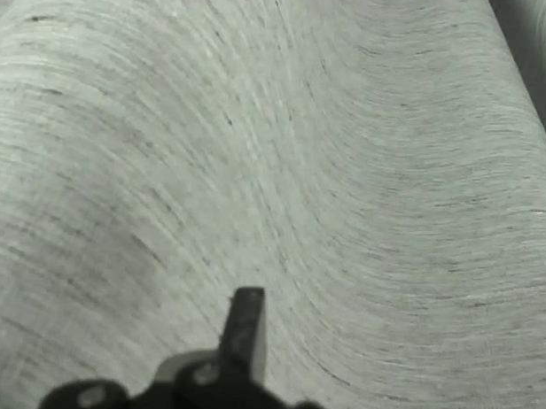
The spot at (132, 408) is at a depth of 4.4 inches.
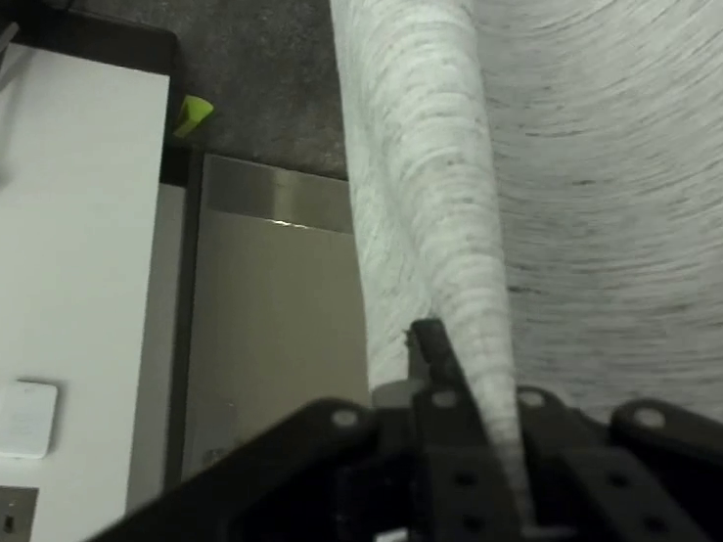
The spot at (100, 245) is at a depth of 57.6 inches.
